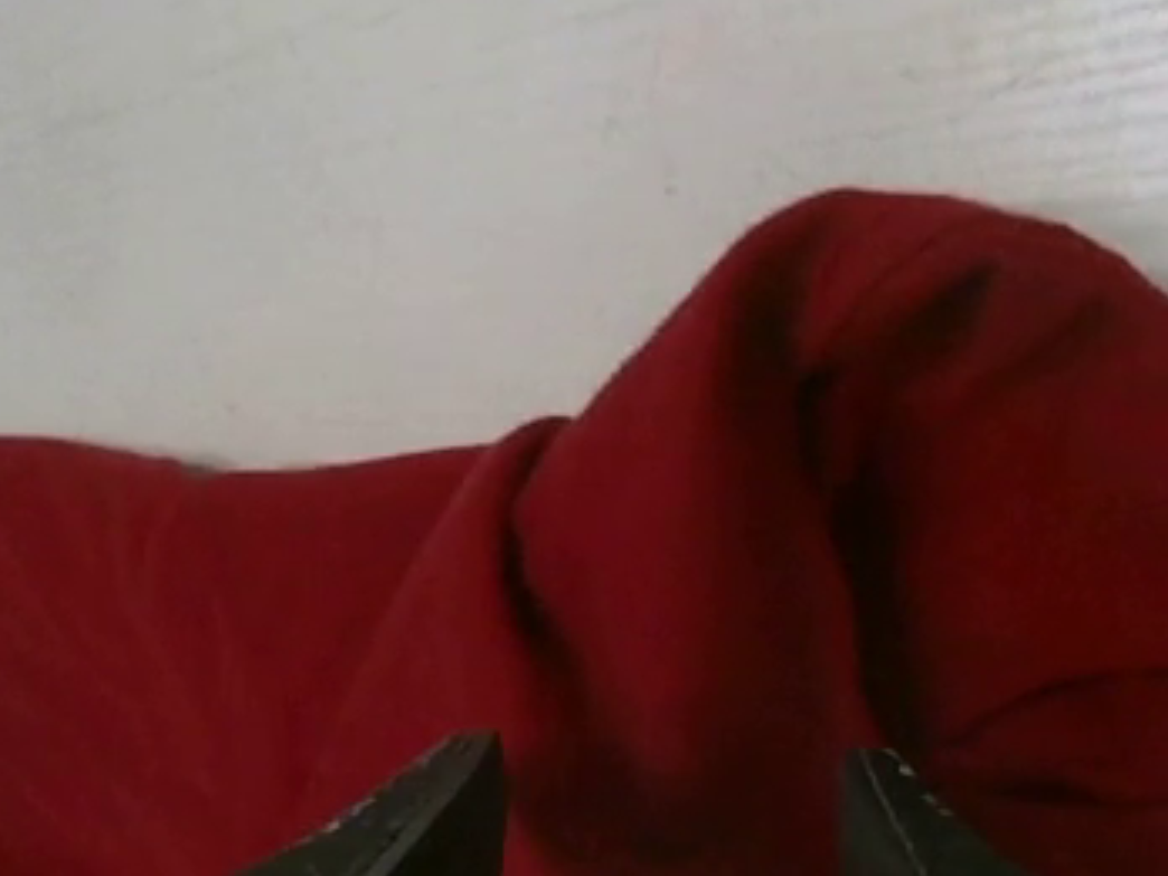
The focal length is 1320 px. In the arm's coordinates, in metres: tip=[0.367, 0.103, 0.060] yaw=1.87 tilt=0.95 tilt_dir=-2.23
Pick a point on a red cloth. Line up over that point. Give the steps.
Red cloth: pixel (931, 488)
Going straight down, the gripper lands at: (755, 752)
Error right in the image ≈ 0.013 m
Error up in the image ≈ 0.032 m
Image right, in the arm's axes = (cos(yaw), sin(yaw)) = (cos(1.87), sin(1.87)) = (-0.295, 0.956)
Image up, in the arm's axes = (-sin(yaw), cos(yaw)) = (-0.956, -0.295)
Move = error right × image right + error up × image up = 0.013 × (-0.295, 0.956) + 0.032 × (-0.956, -0.295) = (-0.034, 0.003) m
Target = tip + move = (0.367, 0.103) + (-0.034, 0.003) = (0.333, 0.106) m
Distance to move = √((-0.034)² + 0.003²) = 0.034 m
Lined up before the move (within 0.02 m)? 0.034 ≥ 0.02, so no
